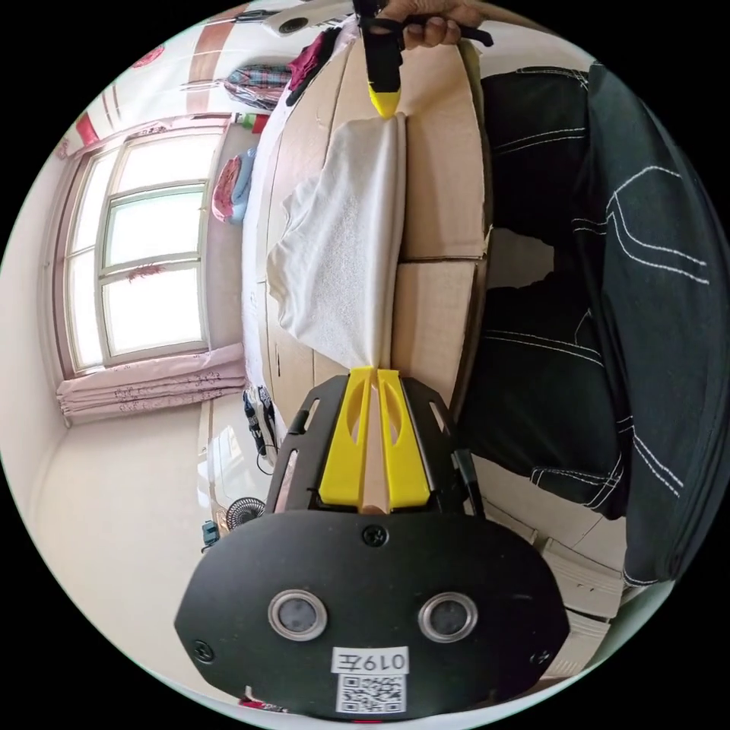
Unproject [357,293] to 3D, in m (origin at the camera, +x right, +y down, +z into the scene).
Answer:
(-0.011, -0.086, 0.234)

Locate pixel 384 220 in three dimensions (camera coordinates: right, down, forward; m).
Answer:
(0.015, -0.141, 0.173)

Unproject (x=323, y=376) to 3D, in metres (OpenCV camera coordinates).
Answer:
(-0.079, 0.011, 0.376)

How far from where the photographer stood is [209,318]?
6.950ft

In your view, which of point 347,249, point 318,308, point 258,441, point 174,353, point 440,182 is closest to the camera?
point 440,182

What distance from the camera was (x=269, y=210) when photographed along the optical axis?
2.092 ft

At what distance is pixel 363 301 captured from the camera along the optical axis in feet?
0.747

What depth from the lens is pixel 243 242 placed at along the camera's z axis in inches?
69.58

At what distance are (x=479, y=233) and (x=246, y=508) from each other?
113.1 centimetres

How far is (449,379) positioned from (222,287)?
2.810 metres

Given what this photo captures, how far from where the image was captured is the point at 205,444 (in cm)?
158.7

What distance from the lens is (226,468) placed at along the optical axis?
1.385 meters

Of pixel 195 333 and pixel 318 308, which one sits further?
pixel 195 333

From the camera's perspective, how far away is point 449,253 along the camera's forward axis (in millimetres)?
151

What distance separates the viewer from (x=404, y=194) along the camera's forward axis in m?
0.165

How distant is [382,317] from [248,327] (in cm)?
192.5

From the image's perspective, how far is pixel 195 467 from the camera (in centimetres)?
134.2

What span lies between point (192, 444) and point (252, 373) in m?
0.953

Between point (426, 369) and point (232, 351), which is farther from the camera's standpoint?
point (232, 351)

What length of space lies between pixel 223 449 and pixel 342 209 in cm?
202.4

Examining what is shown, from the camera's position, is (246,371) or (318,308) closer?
(318,308)

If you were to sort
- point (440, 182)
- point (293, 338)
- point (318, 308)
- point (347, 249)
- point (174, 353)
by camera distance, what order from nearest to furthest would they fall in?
point (440, 182), point (347, 249), point (318, 308), point (293, 338), point (174, 353)

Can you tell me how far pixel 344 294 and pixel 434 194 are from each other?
15.3 centimetres
